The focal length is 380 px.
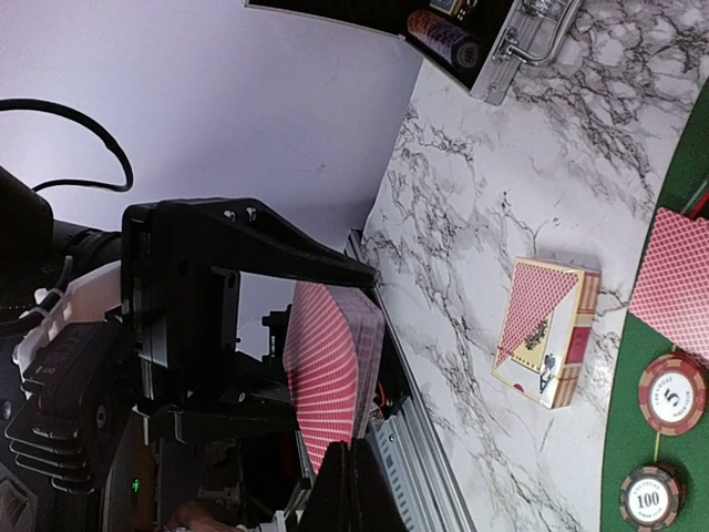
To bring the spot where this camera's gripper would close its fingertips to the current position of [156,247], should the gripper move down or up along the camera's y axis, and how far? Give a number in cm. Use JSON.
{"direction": "up", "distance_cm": 5.8}

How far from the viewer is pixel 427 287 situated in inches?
15.98

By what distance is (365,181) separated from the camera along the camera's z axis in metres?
0.603

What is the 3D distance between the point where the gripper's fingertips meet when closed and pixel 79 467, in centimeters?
7.3

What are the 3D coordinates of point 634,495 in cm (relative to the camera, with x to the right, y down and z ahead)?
(15.7, 12.7, 13.9)

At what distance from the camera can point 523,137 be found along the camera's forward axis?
0.278 meters

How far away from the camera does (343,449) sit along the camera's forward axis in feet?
0.277

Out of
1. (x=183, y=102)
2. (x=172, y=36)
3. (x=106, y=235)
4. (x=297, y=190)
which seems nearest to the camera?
(x=106, y=235)

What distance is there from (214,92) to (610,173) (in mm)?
468

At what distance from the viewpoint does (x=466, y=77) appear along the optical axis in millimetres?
306

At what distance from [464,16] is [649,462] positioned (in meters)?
0.409

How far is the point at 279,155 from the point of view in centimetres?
54.6

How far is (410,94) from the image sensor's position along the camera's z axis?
1.717ft

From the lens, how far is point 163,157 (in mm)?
499

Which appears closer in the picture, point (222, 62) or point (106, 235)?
point (106, 235)

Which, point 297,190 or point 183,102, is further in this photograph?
point 297,190

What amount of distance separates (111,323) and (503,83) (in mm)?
332

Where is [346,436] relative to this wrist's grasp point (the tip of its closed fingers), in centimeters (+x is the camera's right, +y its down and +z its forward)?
(-0.1, -0.2, 0.9)

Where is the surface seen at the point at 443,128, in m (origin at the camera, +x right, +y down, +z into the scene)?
(0.109, -0.150, 0.397)

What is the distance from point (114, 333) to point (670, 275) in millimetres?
248

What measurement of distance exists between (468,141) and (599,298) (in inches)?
8.28

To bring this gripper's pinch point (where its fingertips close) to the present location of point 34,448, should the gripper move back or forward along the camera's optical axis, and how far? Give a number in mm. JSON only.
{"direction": "back", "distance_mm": 27}

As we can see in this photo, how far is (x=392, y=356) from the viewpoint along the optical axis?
1.502 feet

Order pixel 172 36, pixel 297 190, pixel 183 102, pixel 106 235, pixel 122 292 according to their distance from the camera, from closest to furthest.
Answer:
pixel 122 292, pixel 106 235, pixel 172 36, pixel 183 102, pixel 297 190

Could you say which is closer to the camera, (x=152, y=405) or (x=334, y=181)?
(x=152, y=405)

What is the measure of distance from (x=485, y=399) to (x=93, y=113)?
0.585 metres

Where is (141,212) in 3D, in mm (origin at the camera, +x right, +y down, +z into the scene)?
(-79, -20, 133)
